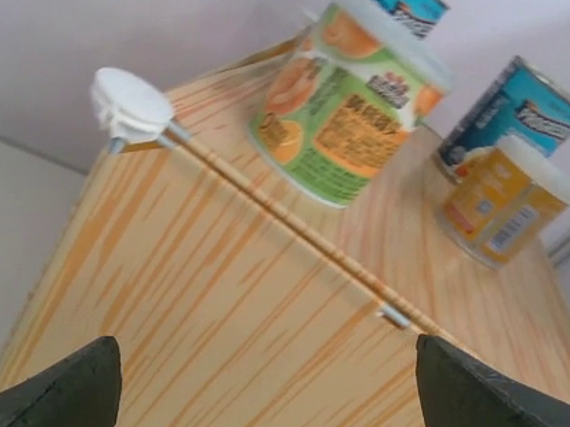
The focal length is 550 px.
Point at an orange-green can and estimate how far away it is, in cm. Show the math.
Location: (360, 81)
Edges: (284, 172), (406, 28)
Span in the image = √((406 − 284)² + (172 − 28)²) = 189 px
Actual span ≈ 8.7 cm
Depth = focal length × actual span / span in the image = 550 × 8.7 / 189 = 25.3 cm
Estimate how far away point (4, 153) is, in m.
0.646
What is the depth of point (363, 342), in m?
0.264
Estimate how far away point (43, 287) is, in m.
0.299
